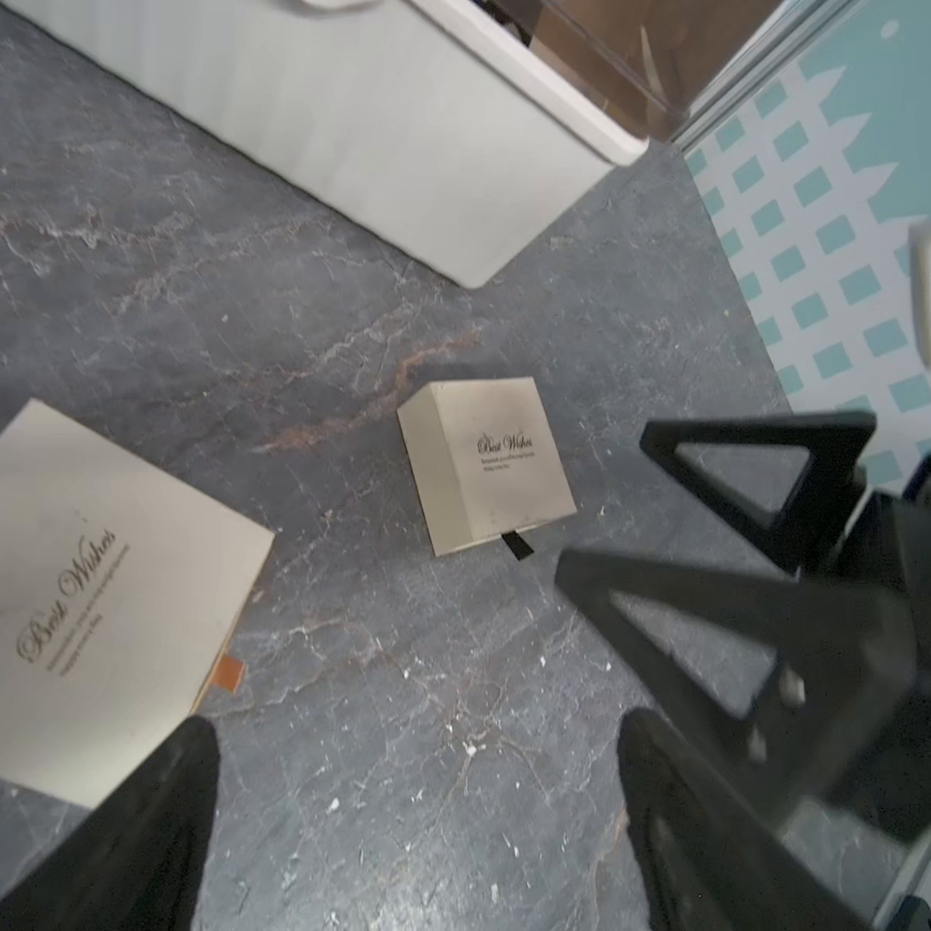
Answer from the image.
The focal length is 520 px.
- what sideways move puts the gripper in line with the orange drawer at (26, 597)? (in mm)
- 116 mm to the left.
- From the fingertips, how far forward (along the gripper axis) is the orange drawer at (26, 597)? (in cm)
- 5.8 cm along the approach axis.
